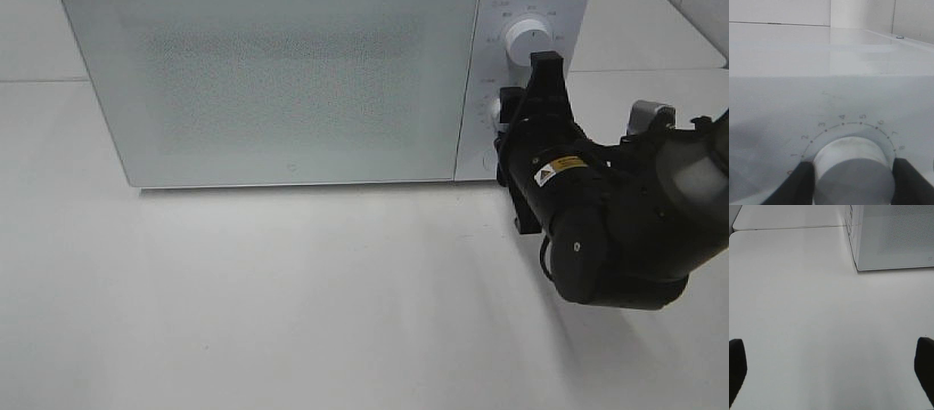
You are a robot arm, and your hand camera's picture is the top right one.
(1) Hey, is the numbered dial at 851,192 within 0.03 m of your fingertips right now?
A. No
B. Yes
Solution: B.
